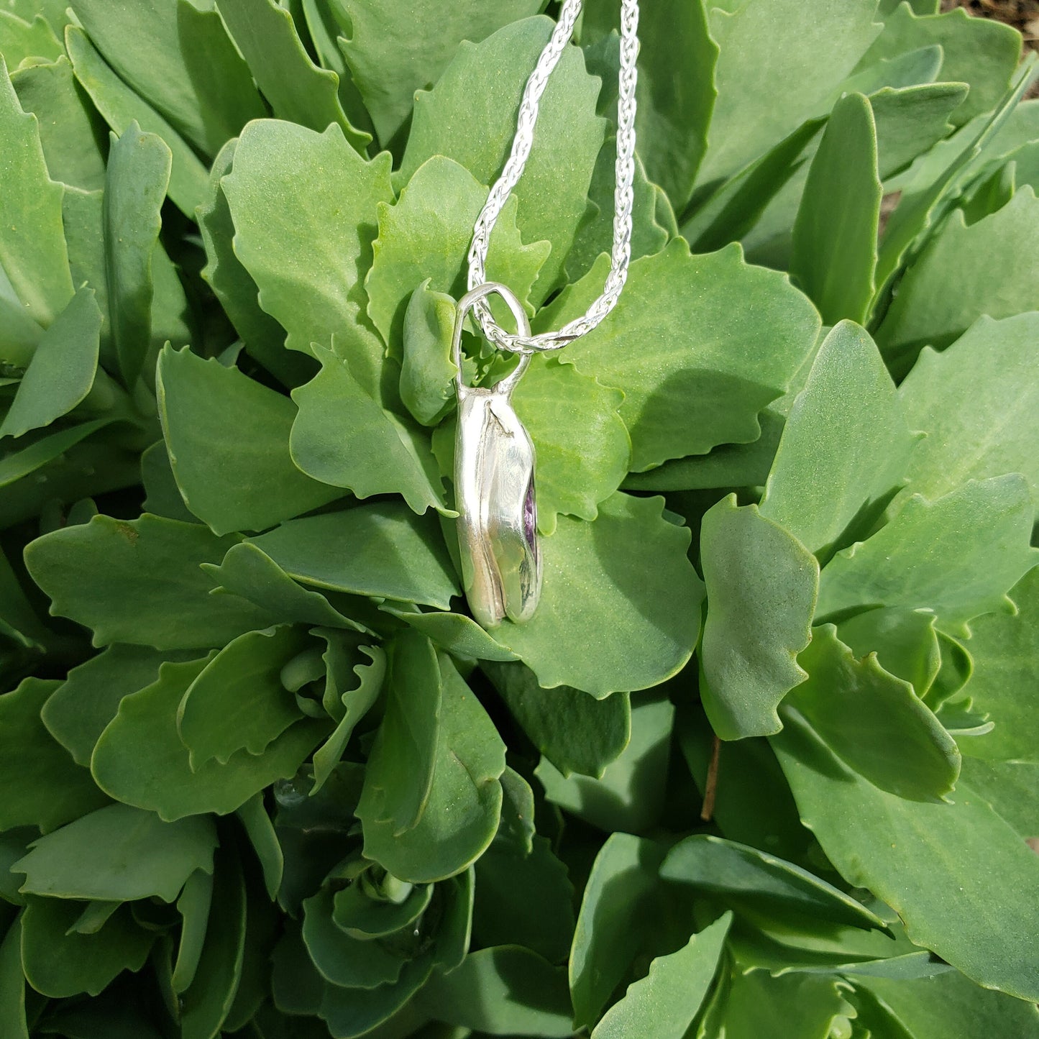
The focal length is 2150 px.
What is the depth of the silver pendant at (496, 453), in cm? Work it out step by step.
Edge pixels: (485, 283), (502, 620)
Real size ≈ 3.5 cm
Size in the image = √((502 - 485)² + (620 - 283)²) = 337 px
Distance from the camera = focal length × real size / size in the image = 2150 × 3.5 / 337 = 22.3 cm
